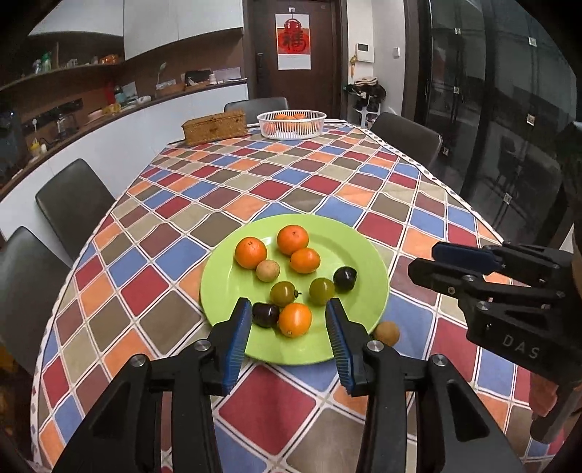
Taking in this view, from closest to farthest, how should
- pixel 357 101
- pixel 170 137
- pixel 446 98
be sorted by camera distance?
pixel 446 98
pixel 170 137
pixel 357 101

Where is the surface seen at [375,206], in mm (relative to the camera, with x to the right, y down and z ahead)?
(155, -73, 374)

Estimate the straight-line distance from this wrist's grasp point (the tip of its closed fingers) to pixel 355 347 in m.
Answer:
0.058

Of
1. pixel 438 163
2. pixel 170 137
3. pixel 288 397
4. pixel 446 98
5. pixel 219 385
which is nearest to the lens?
pixel 219 385

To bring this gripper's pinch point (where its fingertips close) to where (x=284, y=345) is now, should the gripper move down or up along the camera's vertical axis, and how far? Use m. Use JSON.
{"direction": "down", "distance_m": 0.054}

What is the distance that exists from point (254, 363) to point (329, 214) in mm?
252

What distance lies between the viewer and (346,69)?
5.184 feet

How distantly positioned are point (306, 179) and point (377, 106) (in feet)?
5.944

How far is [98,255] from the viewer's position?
311 millimetres

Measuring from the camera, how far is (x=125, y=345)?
0.193 meters

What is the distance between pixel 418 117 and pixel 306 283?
1868 mm

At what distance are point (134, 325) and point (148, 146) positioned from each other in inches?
69.19

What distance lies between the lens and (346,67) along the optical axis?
156.5cm

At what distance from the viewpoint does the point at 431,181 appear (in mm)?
461

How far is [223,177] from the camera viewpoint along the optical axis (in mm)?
485

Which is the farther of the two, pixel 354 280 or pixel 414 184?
pixel 414 184

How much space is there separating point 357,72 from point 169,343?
7.865 ft

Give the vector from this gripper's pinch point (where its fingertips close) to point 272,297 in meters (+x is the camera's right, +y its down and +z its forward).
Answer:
(-0.016, 0.016, 0.091)

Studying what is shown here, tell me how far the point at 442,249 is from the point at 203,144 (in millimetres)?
838

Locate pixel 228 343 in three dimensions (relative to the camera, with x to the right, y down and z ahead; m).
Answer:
(-0.024, 0.039, 0.083)

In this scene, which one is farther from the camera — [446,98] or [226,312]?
[446,98]

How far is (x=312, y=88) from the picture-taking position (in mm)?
1830

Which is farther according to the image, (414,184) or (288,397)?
(414,184)

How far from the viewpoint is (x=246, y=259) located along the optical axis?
254mm

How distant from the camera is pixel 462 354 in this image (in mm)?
169

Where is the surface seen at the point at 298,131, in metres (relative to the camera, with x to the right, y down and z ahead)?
(0.036, -0.401, 0.705)

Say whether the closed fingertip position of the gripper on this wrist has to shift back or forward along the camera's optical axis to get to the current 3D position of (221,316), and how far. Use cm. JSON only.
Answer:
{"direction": "forward", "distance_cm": 8.0}
